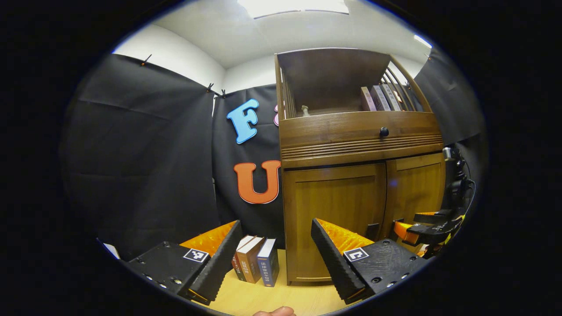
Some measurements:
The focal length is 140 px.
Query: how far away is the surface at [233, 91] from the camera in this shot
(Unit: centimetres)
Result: 103.9 cm
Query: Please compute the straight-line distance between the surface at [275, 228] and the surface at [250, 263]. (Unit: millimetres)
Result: 443 mm
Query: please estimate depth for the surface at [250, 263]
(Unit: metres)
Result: 0.347 m
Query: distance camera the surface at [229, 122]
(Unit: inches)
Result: 37.2 in
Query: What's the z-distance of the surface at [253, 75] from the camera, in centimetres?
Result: 153.6 cm
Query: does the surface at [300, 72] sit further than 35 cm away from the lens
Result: Yep
